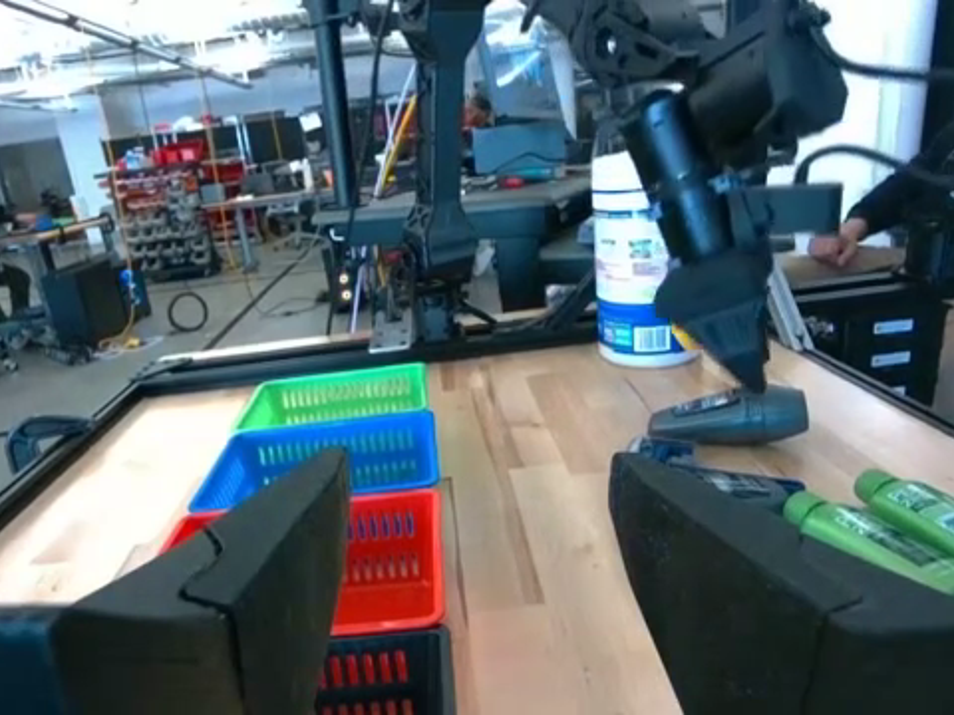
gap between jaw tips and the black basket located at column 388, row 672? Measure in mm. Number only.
186
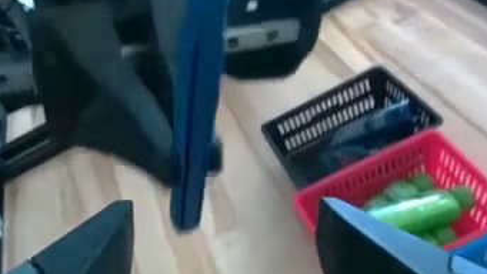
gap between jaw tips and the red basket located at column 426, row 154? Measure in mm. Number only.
408
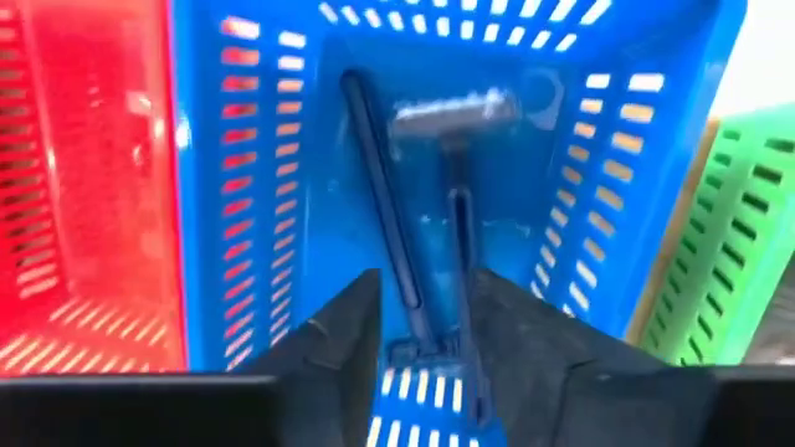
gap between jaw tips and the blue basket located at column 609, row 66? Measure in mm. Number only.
76
